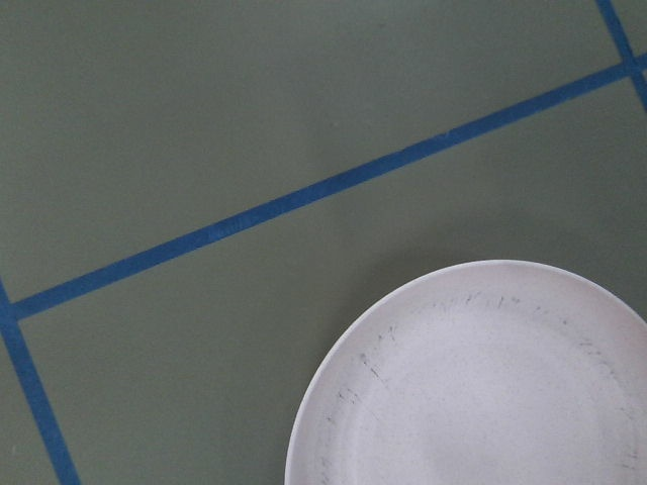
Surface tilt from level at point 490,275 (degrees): 32
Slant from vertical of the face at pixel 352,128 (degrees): 90
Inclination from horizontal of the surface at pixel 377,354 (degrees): 17
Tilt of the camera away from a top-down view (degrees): 7
